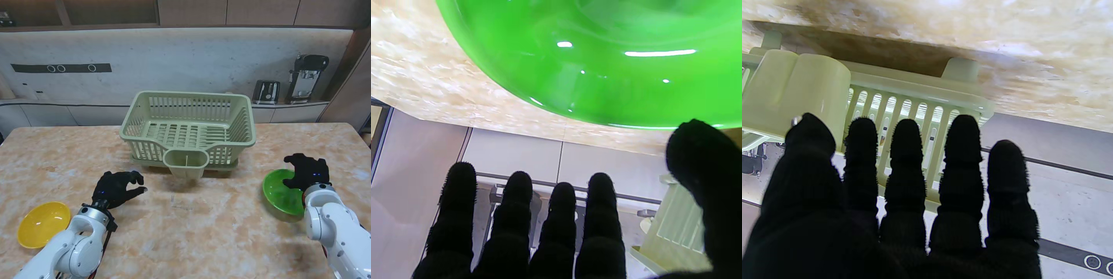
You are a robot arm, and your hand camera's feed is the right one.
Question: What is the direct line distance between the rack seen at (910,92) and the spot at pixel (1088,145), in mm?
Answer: 431 mm

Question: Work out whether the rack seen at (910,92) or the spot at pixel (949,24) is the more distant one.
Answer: the rack seen at (910,92)

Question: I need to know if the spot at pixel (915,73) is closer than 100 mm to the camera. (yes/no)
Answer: no

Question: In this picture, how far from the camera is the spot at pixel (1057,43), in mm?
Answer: 202 mm

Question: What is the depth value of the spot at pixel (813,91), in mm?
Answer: 212 mm

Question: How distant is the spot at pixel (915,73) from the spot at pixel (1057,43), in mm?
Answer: 152 mm

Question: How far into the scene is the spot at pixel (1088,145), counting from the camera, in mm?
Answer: 474 mm

